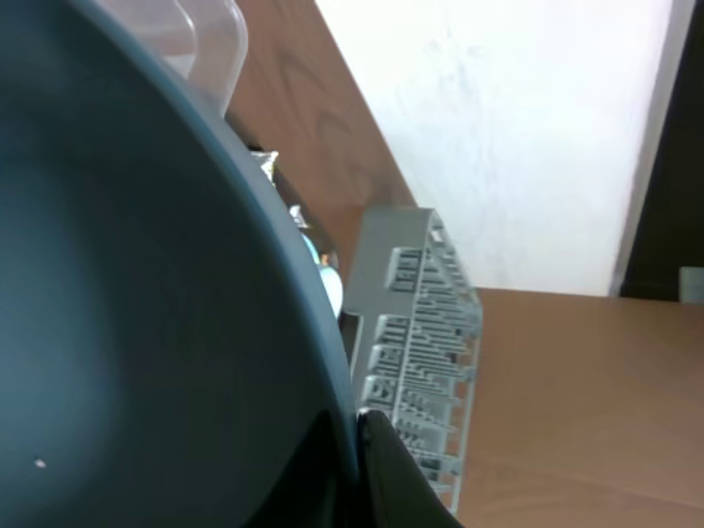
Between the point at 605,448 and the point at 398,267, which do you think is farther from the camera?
the point at 605,448

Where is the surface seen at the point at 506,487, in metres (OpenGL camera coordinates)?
(0.341, -0.493, -1.048)

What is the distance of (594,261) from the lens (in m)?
0.978

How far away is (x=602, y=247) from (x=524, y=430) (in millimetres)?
444

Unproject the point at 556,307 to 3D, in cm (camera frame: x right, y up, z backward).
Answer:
(49.0, -10.4, -114.6)

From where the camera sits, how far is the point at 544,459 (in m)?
1.040

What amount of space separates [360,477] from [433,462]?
97.7cm

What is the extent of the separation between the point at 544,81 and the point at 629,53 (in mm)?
90

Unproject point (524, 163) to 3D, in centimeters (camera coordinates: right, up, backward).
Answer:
(26.2, 15.3, -72.8)

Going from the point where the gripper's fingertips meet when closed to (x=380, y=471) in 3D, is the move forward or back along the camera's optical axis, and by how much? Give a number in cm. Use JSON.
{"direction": "back", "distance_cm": 2.8}

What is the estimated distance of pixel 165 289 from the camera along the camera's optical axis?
12.0 centimetres

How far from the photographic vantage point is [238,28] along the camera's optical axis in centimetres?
27.3

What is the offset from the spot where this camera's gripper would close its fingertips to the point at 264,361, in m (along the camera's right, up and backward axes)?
(-0.018, 0.011, -0.016)

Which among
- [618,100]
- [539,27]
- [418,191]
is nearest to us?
[539,27]

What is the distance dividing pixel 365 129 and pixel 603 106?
30.5cm

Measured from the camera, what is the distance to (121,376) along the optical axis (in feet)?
0.430

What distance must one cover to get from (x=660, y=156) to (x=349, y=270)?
0.460 metres

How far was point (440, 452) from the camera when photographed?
979 millimetres

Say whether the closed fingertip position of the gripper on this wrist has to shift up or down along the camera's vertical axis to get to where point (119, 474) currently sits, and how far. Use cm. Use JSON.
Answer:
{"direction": "down", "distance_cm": 2.6}

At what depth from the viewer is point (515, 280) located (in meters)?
1.148

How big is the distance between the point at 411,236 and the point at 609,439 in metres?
0.718

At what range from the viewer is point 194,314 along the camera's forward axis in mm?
118

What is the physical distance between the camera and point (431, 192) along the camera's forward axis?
2.832ft

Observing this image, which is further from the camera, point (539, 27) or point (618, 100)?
point (618, 100)

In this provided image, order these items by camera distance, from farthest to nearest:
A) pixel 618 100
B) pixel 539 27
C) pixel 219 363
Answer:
1. pixel 618 100
2. pixel 539 27
3. pixel 219 363

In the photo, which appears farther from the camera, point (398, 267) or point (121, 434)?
point (398, 267)

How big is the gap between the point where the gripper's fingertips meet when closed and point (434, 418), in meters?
0.928
